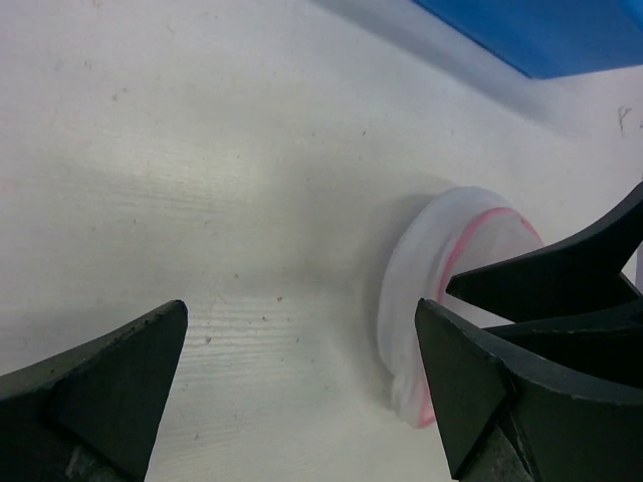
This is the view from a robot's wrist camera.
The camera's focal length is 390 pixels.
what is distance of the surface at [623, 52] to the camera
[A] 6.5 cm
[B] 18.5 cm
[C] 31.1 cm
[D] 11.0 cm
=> [C] 31.1 cm
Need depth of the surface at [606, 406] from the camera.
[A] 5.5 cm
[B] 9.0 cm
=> [A] 5.5 cm
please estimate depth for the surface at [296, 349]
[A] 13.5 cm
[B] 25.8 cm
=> [B] 25.8 cm
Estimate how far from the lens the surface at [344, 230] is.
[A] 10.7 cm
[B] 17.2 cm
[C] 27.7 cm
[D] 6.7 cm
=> [C] 27.7 cm
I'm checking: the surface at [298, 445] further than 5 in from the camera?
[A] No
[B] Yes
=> [B] Yes
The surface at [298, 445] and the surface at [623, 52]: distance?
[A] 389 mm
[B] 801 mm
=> [A] 389 mm
